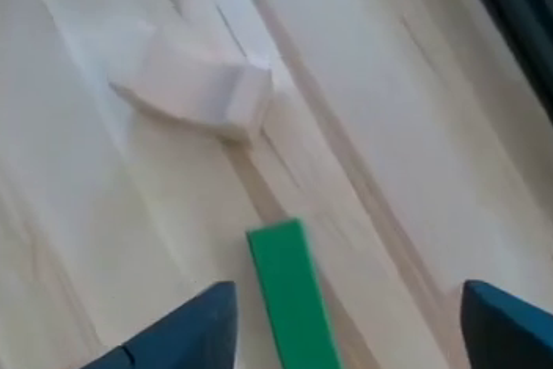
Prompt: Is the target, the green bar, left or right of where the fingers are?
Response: left

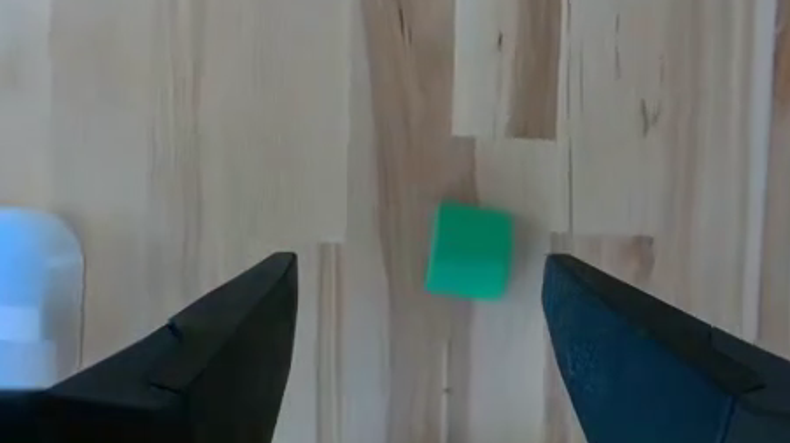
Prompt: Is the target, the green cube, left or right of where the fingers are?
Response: right

